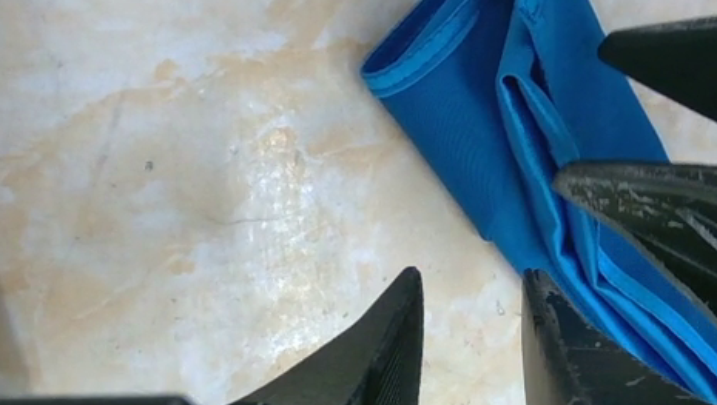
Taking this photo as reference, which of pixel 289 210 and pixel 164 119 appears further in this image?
pixel 289 210

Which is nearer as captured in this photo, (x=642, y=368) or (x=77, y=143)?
(x=642, y=368)

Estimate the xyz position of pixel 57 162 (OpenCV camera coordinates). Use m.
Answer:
(-0.074, -0.010, 0.180)

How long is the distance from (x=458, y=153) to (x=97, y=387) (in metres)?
0.124

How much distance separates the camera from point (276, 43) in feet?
0.667

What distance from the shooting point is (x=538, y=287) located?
4.98 inches

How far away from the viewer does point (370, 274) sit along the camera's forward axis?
22.9cm

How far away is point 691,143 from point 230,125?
23.0 centimetres

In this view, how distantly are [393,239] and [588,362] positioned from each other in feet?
0.473

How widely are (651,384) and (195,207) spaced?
0.476ft

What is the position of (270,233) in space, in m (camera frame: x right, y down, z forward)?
(-0.026, 0.009, 0.210)

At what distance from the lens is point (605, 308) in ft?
0.846

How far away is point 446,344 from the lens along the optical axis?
0.813ft

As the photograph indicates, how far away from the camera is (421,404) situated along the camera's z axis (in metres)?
0.246

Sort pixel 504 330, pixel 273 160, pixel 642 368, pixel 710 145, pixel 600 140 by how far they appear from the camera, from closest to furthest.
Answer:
1. pixel 642 368
2. pixel 273 160
3. pixel 600 140
4. pixel 504 330
5. pixel 710 145

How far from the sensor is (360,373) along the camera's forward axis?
89 millimetres

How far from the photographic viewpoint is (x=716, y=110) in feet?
0.684

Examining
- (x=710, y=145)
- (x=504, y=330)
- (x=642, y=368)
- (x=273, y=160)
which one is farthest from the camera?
(x=710, y=145)

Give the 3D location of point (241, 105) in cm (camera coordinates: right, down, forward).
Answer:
(-3.3, -2.8, 20.0)

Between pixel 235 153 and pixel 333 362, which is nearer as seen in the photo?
pixel 333 362

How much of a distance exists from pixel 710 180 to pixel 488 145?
0.258 feet

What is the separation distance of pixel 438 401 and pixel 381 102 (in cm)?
11.3

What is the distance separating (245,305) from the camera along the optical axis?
208 mm
